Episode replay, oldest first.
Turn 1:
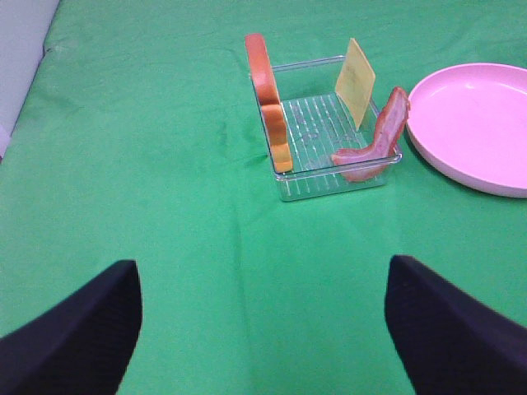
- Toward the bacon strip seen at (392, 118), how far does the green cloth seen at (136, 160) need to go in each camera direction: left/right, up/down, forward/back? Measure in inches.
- Right by 11.5 in / up by 1.5 in / back by 3.2 in.
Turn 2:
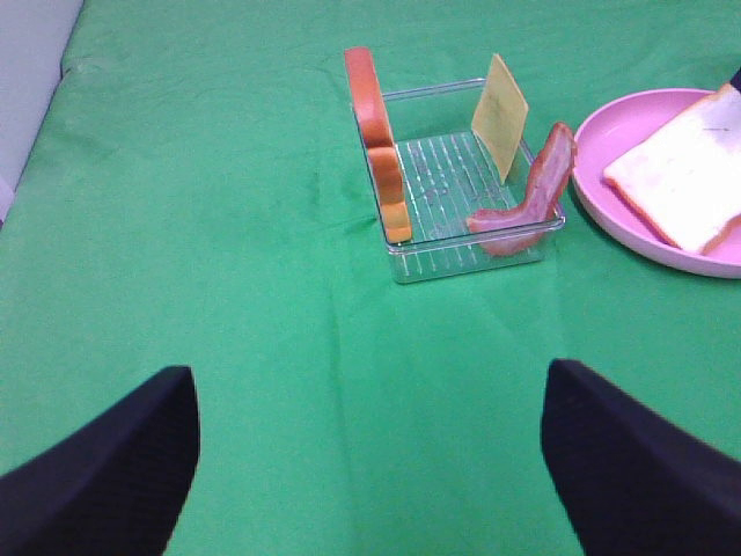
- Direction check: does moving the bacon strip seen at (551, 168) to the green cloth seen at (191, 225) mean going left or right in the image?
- Left.
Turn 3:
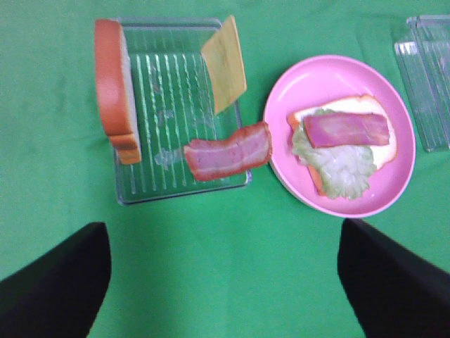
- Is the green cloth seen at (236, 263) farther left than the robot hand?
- Nope.
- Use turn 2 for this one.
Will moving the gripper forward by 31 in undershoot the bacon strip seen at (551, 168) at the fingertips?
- Nope.
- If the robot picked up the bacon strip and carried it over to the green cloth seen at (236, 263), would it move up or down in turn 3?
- Down.
